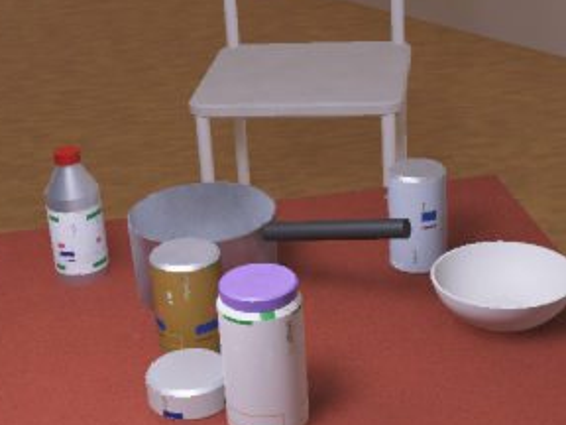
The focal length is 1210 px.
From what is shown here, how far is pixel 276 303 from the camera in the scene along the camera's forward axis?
42.22 inches

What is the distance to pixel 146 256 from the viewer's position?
133.8 centimetres

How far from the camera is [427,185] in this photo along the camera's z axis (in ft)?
4.47

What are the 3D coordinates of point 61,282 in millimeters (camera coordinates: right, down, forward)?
(-265, 84, 1445)

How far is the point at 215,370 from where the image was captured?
46.57 inches

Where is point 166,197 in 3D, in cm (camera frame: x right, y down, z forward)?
(-14.0, -1.7, 144.6)

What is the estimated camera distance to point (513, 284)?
4.447 feet

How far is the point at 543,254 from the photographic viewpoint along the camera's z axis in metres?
1.34

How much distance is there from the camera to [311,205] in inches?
63.28

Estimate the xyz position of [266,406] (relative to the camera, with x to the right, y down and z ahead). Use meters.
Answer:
(-0.015, 0.176, 1.109)

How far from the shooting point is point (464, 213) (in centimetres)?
155.8

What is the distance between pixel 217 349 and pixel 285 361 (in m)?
0.19

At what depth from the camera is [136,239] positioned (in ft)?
4.40
